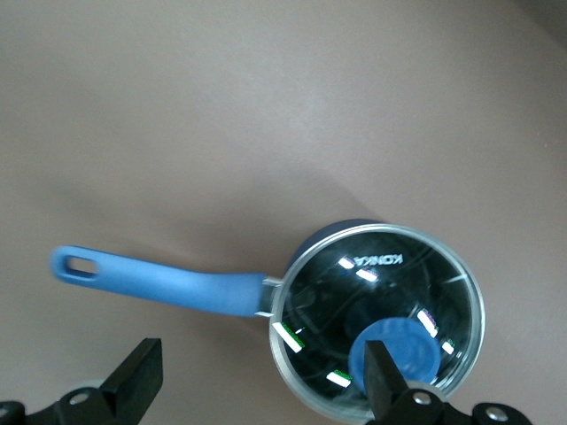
- Would a coin placed midway between the handle at (227, 294) and the lid at (370, 274) be on the right of the lid at (370, 274) in the photo?
- no
- Sweeping a sheet leftward across the whole view, which ends up covered first: the lid at (370, 274) or the handle at (227, 294)?
- the lid
